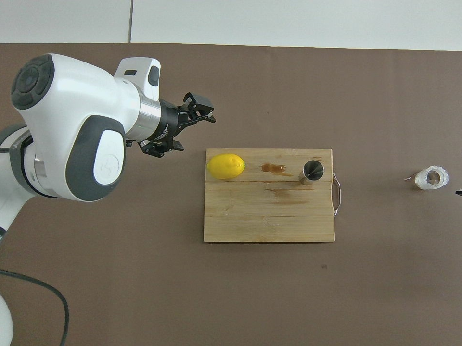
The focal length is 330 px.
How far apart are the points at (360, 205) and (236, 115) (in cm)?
41.3
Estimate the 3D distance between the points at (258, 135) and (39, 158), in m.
0.562
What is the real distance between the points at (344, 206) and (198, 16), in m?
0.674
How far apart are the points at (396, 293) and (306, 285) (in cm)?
23.1
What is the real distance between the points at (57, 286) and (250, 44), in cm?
80.9
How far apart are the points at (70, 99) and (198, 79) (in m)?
0.567
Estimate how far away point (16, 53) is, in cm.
93.0
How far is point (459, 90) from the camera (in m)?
0.926
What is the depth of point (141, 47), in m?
0.926
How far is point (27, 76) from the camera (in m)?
0.376
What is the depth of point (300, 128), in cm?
89.7
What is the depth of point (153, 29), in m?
0.937
